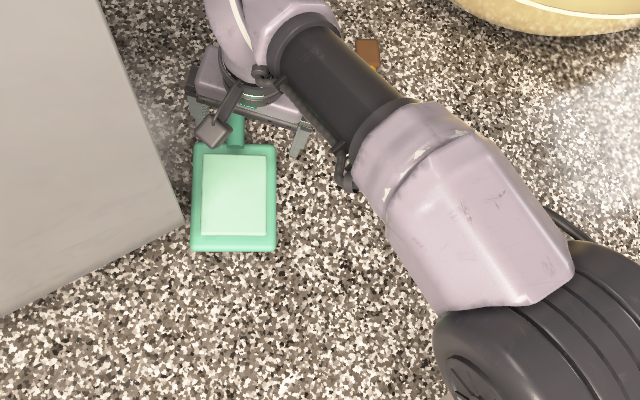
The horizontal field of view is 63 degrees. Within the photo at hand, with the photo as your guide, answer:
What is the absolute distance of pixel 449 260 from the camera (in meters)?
0.257

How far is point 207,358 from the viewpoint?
24.05 inches

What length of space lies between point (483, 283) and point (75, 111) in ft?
0.753

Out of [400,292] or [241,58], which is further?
[400,292]

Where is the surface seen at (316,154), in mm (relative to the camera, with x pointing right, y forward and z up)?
(-5, 696, 60)

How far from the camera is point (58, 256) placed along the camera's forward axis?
1.621 feet

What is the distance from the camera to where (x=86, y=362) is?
58.9 cm

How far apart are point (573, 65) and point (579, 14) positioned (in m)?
0.143

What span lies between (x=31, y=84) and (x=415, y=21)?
634mm

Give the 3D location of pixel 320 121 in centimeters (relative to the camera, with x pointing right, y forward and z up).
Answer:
(0.0, 33.6, 5.0)

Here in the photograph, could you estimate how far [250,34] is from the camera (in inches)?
14.36

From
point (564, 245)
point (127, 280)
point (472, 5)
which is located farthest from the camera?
point (472, 5)

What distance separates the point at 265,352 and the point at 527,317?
1.425 feet

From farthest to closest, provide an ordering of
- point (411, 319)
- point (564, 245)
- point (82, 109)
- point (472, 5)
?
point (472, 5) → point (411, 319) → point (82, 109) → point (564, 245)

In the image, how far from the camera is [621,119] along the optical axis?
79.0 centimetres

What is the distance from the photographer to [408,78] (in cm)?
74.8

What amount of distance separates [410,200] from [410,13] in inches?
23.16

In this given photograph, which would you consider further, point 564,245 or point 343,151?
point 343,151

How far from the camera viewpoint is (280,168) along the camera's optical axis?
0.683 m

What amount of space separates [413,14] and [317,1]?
0.458m

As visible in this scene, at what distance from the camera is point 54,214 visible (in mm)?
397

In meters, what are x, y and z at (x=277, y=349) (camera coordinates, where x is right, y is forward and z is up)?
(-0.051, 0.626, -0.179)
